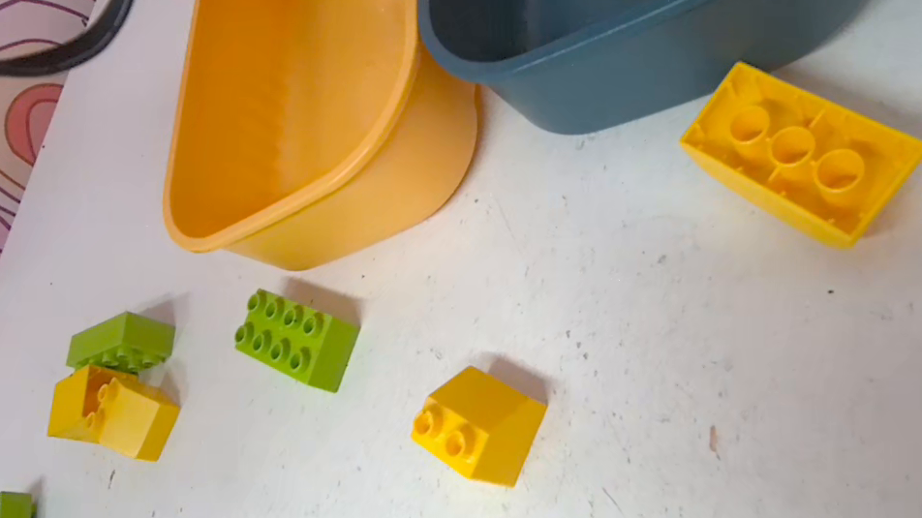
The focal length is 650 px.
The yellow lego at (811, 159) gets reached by a sideways scan starting at the image centre if the scan goes which way, left or right?
Right.

Panning which way, left or right, would be a mistake if you want the yellow lego at (811, 159) centred in the shot?
Left.

